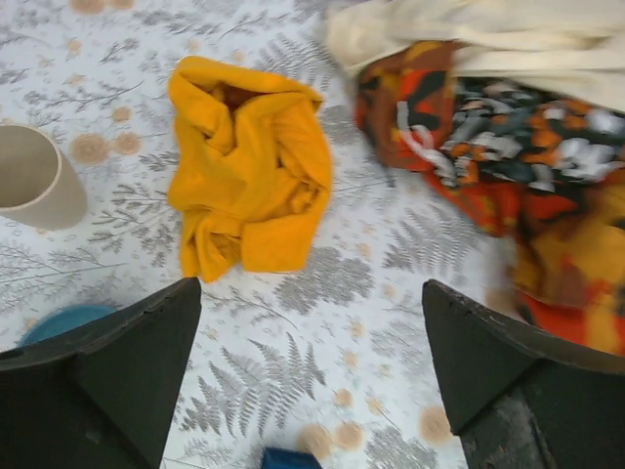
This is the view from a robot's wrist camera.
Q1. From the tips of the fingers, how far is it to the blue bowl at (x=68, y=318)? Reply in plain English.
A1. Distance from the fingertips to the blue bowl at (x=68, y=318): 313 mm.

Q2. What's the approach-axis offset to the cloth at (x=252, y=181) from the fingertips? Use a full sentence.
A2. Projected onto the approach axis, the distance from the fingertips to the cloth at (x=252, y=181) comes to 185 mm.

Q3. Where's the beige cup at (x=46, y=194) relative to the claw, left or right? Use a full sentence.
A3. For alignment with the beige cup at (x=46, y=194), the direction of travel is left.

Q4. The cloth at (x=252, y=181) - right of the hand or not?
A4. No

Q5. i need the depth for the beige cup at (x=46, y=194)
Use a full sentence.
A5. Relative to the camera, the beige cup at (x=46, y=194) sits at a depth of 306 mm.

